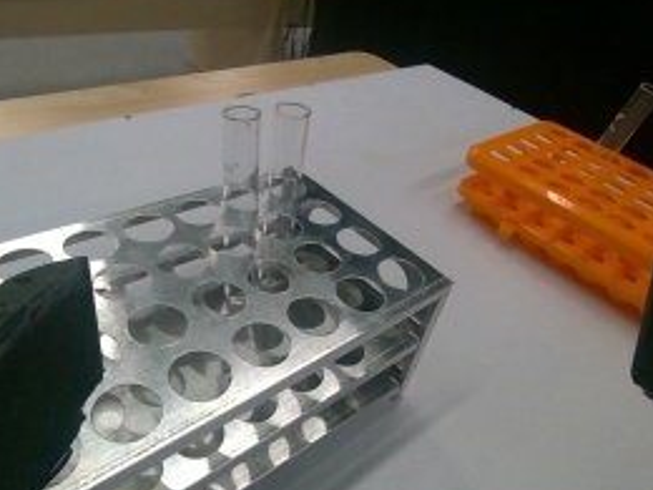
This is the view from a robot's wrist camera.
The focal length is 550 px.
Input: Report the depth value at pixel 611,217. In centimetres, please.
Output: Pixel 611,217 sits about 35.0 cm away.
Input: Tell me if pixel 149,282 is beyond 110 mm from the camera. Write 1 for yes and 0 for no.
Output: 1
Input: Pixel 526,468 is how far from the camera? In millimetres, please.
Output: Pixel 526,468 sits about 244 mm away.
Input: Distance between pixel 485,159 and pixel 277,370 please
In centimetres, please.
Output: It's about 26.8 cm.
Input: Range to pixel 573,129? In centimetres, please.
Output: Close to 118.5 cm.
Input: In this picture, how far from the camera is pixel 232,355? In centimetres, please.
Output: Depth: 16.7 cm.
